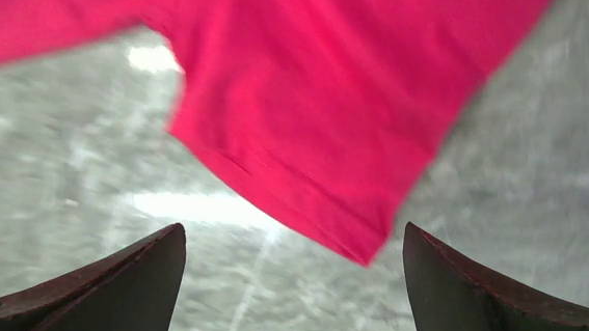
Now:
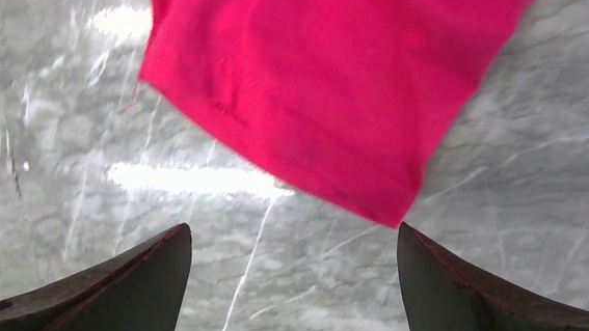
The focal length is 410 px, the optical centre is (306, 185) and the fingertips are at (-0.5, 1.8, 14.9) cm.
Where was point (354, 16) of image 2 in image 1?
[339, 93]
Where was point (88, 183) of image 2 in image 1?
[119, 218]
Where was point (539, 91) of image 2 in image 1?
[487, 158]
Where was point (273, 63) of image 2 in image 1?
[273, 127]
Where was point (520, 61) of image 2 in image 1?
[472, 134]
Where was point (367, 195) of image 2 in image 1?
[347, 237]
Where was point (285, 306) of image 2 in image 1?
out of view
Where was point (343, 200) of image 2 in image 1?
[327, 241]
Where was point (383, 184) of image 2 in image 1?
[360, 229]
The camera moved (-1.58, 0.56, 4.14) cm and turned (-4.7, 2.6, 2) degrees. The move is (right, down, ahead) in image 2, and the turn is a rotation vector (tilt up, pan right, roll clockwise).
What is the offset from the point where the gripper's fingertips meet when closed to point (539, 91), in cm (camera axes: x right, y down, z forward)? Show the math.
Same point in image 1: (487, 158)
Lens distortion: small
Corrected for the turn = (487, 158) rotated by (4.7, -2.6, -2) degrees = (465, 119)
Disparity in x = 465 - 539 = -74 px
Pixels from centre = 465 - 306 = 159 px
Depth = (focal length × move right - pixels from centre × move ahead) / disparity = (410 × (-1.58) - 159 × 4.14) / (-74) = (-647.8 - 658.26) / (-74) = -1306.06 / (-74) = 17.6 cm
Right of the camera = (x - centre x) × depth / focal length = (539 - 306) × 17.6 / 410 = 10.0 cm
Down from the camera = (y - centre y) × depth / focal length = (91 - 185) × 17.6 / 410 = -4.0 cm
From the fingertips = (right, down, depth) - fingertips = (10.0, -4.0, 17.6) - (-0.5, 1.8, 14.9) = (10.5, -5.8, 2.7) cm
Would the fingertips close on that exact spot? no
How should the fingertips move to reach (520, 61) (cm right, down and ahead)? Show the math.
Same point in image 1: (472, 134)
Lens distortion: small
Corrected for the turn = (472, 134) rotated by (4.7, -2.6, -2) degrees = (450, 95)
Disparity in x = 450 - 520 = -70 px
Pixels from centre = 450 - 306 = 144 px
Depth = (focal length × move right - pixels from centre × move ahead) / disparity = (410 × (-1.58) - 144 × 4.14) / (-70) = (-647.8 - 596.16) / (-70) = -1243.96 / (-70) = 17.8 cm
Right of the camera ≈ 9.5 cm
Down from the camera ≈ -5.4 cm
From the fingertips = (right, down, depth) - fingertips = (9.5, -5.4, 17.8) - (-0.5, 1.8, 14.9) = (10.0, -7.2, 2.9) cm
Would the fingertips close on that exact spot? no
